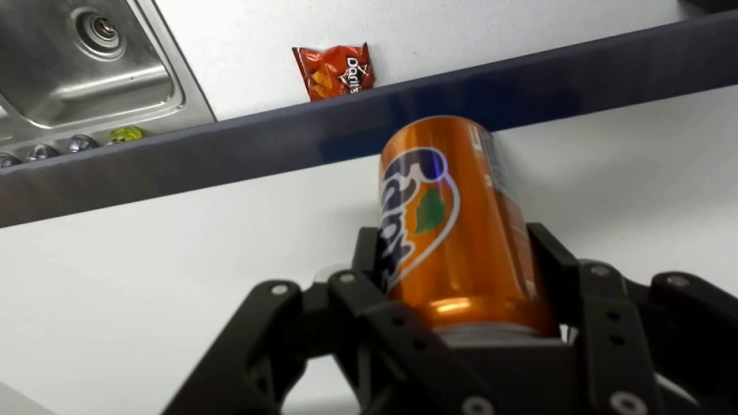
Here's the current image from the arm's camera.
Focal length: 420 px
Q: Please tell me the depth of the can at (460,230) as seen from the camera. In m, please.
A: 0.131 m.
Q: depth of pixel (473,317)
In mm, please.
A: 113 mm.
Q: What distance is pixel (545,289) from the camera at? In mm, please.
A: 143 mm.
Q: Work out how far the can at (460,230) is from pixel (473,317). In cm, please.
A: 2.9 cm.
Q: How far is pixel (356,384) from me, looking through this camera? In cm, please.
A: 11.3 cm.
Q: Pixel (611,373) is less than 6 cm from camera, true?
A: Nope.
